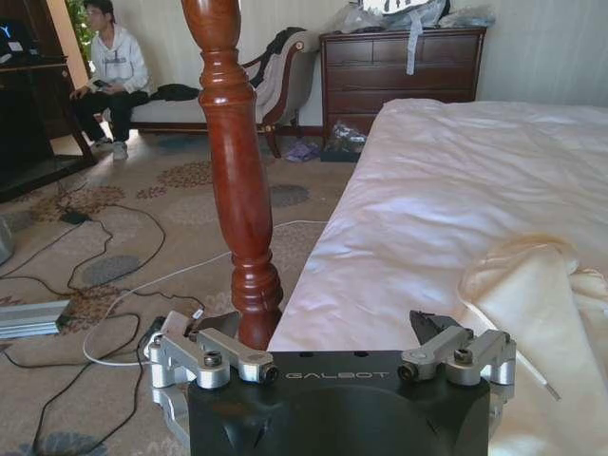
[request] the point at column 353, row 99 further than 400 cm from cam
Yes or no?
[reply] No.
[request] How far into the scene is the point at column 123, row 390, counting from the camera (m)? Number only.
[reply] 1.079
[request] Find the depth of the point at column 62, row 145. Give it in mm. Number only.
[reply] 3261
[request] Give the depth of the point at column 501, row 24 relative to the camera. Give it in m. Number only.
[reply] 2.858
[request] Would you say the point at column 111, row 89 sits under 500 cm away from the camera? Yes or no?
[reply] Yes.
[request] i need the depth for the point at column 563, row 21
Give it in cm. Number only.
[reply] 275.8
